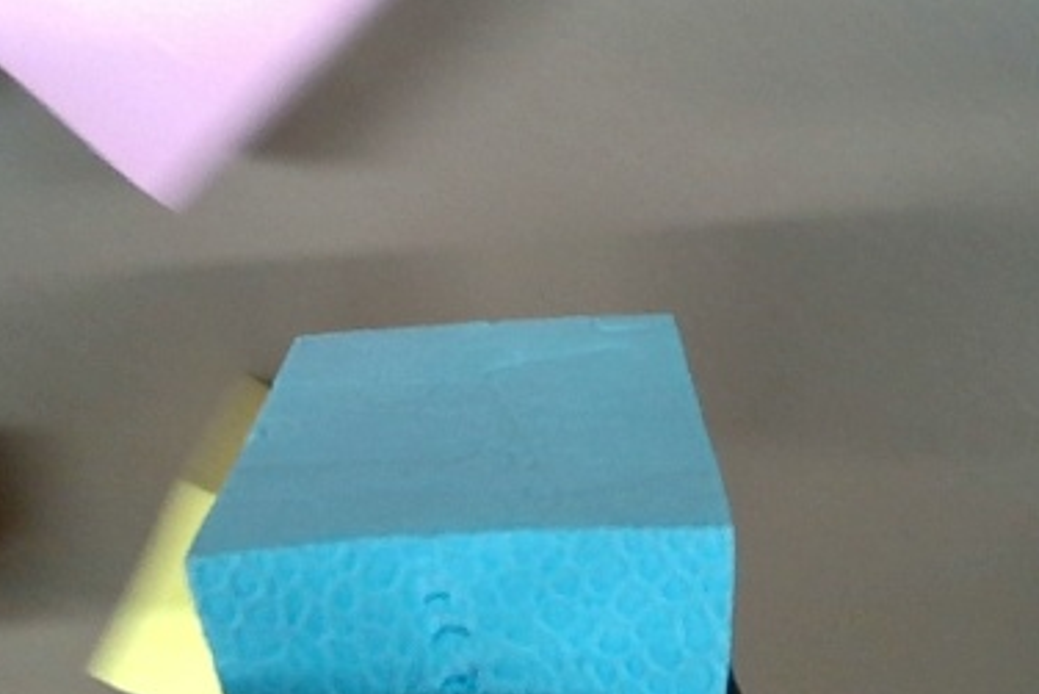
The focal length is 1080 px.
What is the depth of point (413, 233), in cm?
27.8
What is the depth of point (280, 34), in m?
0.20
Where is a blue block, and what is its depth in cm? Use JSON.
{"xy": [460, 568], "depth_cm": 11.7}
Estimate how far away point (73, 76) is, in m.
0.20
